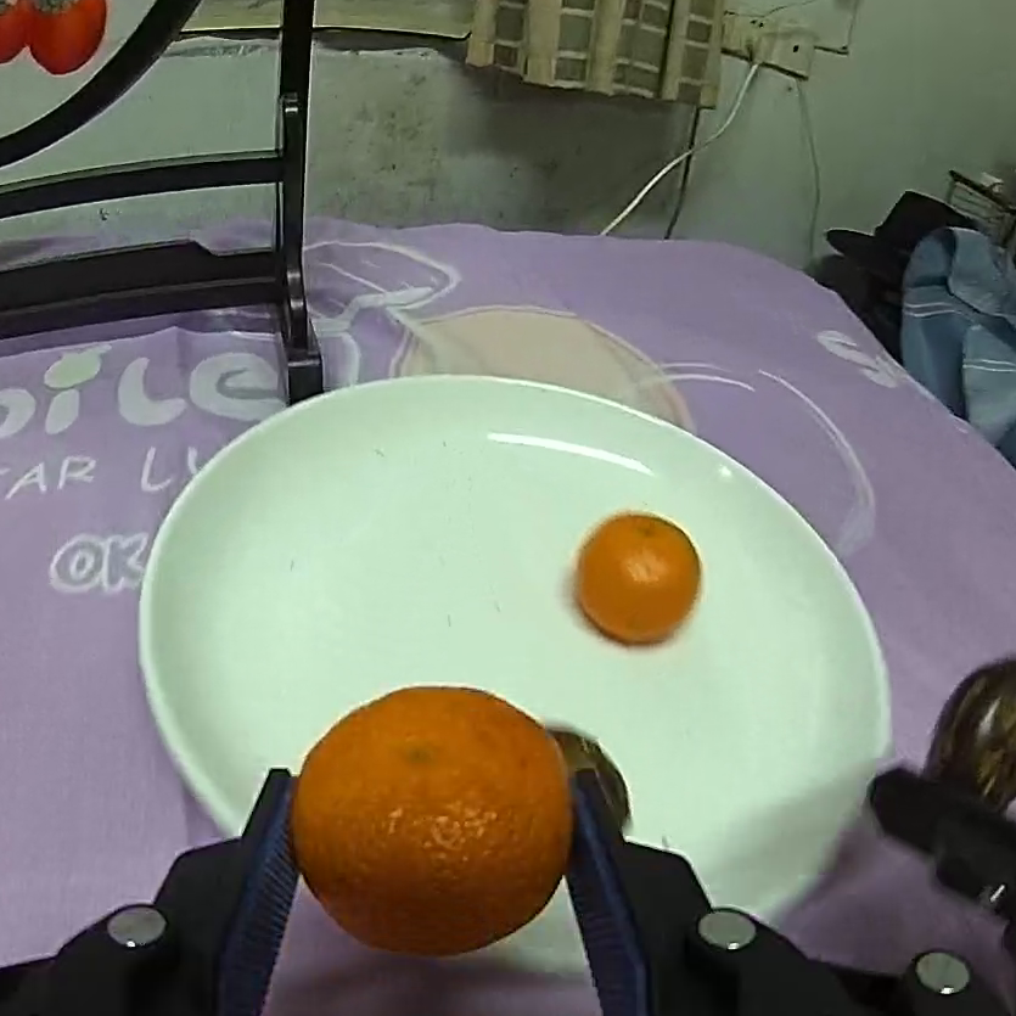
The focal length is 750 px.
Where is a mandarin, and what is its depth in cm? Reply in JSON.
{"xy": [431, 803], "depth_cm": 9.5}
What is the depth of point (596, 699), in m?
0.25
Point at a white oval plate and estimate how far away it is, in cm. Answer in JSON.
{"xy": [391, 534], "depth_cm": 28.7}
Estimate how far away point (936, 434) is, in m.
0.39
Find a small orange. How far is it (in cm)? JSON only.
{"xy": [634, 567], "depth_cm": 24.4}
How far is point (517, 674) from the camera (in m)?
0.25
